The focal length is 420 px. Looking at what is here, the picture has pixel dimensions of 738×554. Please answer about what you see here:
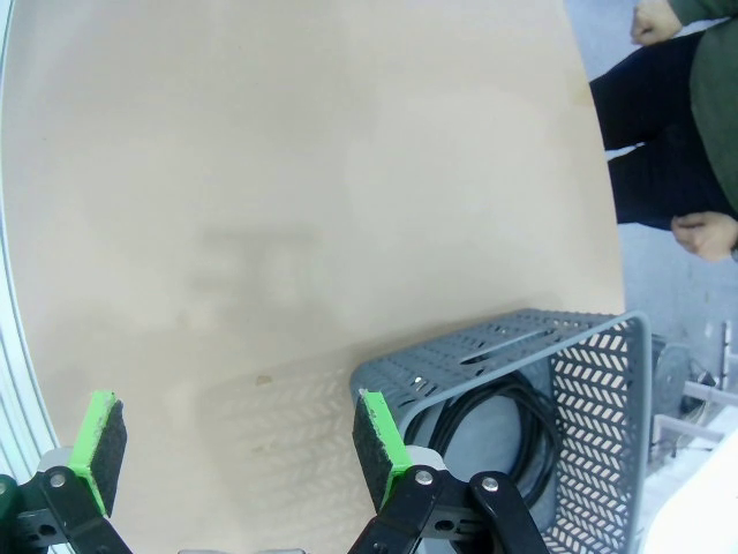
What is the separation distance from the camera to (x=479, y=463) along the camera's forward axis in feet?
1.242

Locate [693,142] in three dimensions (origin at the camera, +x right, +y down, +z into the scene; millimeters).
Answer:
(508, -223, 487)

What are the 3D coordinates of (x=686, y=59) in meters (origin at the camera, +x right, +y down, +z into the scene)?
(0.500, -0.355, 0.450)

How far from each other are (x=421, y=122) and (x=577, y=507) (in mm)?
421

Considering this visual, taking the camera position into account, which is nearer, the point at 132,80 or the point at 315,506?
the point at 132,80

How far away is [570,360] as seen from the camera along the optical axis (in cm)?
36.4

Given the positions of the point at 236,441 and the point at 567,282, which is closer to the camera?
the point at 236,441

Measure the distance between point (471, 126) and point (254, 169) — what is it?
7.48 inches

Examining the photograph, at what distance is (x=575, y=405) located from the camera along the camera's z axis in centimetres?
36.4

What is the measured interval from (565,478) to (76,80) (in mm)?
603

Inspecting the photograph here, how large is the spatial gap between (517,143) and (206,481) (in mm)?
404

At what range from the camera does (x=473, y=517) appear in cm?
9.0

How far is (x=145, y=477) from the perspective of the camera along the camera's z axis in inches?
11.31

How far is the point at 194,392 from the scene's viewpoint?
29.6 centimetres

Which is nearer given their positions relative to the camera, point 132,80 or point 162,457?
point 132,80

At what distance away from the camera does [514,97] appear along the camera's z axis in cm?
35.7

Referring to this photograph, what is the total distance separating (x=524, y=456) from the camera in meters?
0.392

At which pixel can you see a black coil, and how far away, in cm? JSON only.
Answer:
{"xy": [497, 427], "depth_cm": 38.1}
